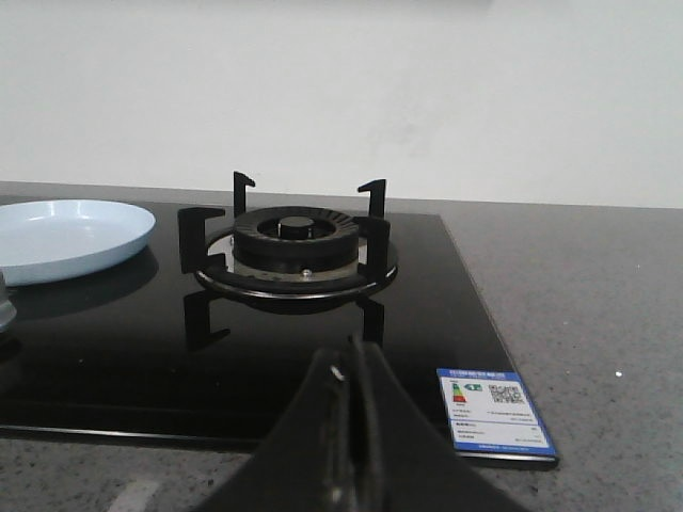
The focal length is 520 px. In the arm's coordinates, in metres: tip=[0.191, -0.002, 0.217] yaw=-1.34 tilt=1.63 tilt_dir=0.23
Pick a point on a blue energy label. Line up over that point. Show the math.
Blue energy label: pixel (494, 411)
Going straight down, the gripper lands: below the image
Gap right in the image: about 0.075 m
Gap up in the image: about 0.130 m
Image right, in the arm's axes = (cos(yaw), sin(yaw)) = (cos(-1.34), sin(-1.34)) = (0.229, -0.973)
Image up, in the arm's axes = (-sin(yaw), cos(yaw)) = (0.973, 0.229)
Move = gap right * image right + gap up * image up = 0.075 * (0.229, -0.973) + 0.130 * (0.973, 0.229) = (0.144, -0.043) m
New position = tip + move = (0.191, -0.002) + (0.144, -0.043) = (0.335, -0.045) m
Distance to move = sqrt(0.144^2 + (-0.043)^2) = 0.150 m
Already lined up (within 0.02 m)? 0.150 >= 0.02, so no
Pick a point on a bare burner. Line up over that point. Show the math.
Bare burner: pixel (294, 246)
Going straight down, the gripper lands: below the image
Gap right in the image: about -0.040 m
Gap up in the image: about 0.288 m
Image right, in the arm's axes = (cos(yaw), sin(yaw)) = (cos(-1.34), sin(-1.34)) = (0.229, -0.973)
Image up, in the arm's axes = (-sin(yaw), cos(yaw)) = (0.973, 0.229)
Move = gap right * image right + gap up * image up = -0.040 * (0.229, -0.973) + 0.288 * (0.973, 0.229) = (0.271, 0.105) m
New position = tip + move = (0.191, -0.002) + (0.271, 0.105) = (0.462, 0.103) m
Distance to move = sqrt(0.271^2 + 0.105^2) = 0.291 m
Already lined up (within 0.02 m)? 0.291 >= 0.02, so no
